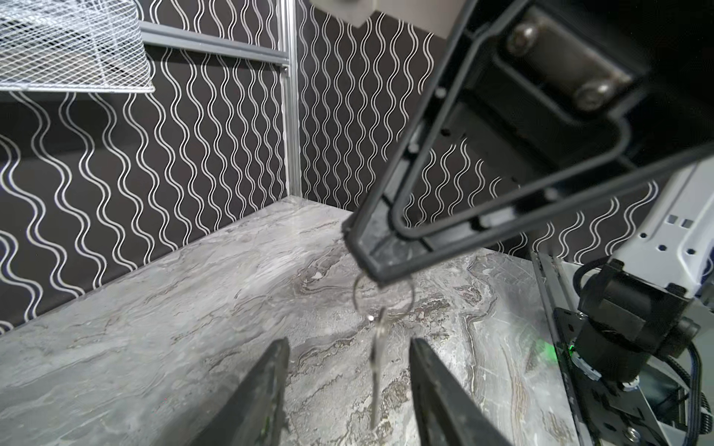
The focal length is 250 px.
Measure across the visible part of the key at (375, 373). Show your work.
Real size ~ 15.5 cm
Edge pixels: (370, 416), (383, 307)
Size in the image = sqrt((383 - 370)**2 + (416 - 307)**2) = 110 px
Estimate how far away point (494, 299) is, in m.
0.462
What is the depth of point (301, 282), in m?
0.478
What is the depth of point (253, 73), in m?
0.679
